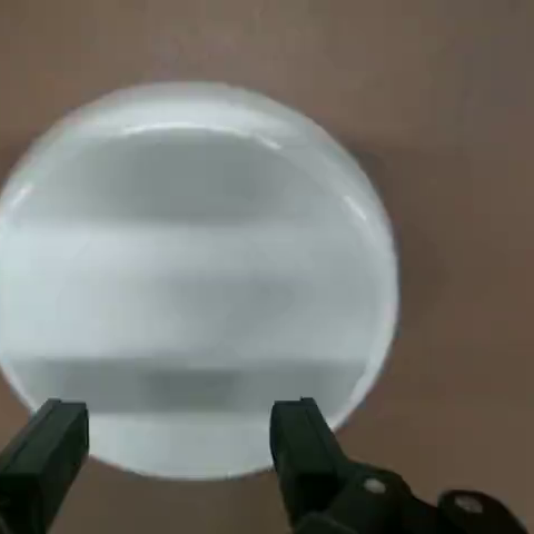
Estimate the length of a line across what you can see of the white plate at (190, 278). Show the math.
Real span: about 16.9 cm
Opposite edges: (188, 82), (188, 478)
Span in pixels = 478 - 82 = 396 px
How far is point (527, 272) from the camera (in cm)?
18.5
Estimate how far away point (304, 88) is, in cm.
16.5
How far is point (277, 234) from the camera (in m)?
0.157
